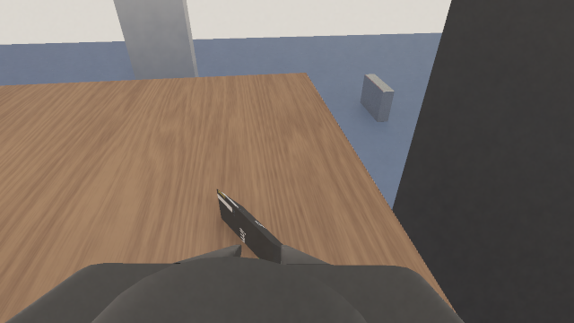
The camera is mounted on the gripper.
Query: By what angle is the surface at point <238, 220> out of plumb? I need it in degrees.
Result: 0
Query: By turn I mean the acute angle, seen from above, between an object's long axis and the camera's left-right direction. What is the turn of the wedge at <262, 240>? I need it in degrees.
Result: 49
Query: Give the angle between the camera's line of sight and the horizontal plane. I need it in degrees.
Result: 35
